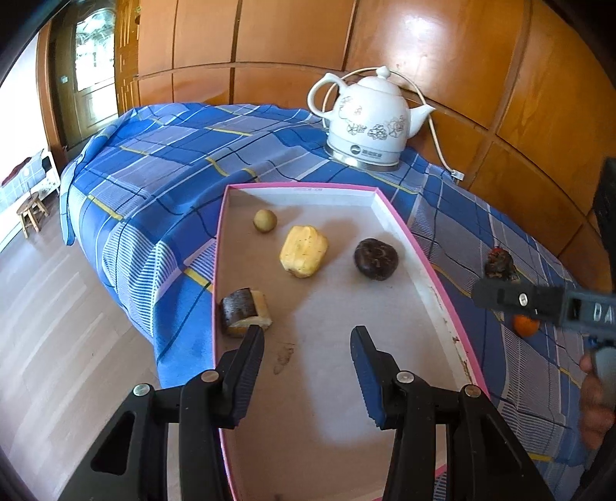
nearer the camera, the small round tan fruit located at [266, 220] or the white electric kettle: The small round tan fruit.
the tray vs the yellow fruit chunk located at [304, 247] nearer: The tray.
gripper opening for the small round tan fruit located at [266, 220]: 2 cm.
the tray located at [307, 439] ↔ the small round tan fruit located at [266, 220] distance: 19 cm.
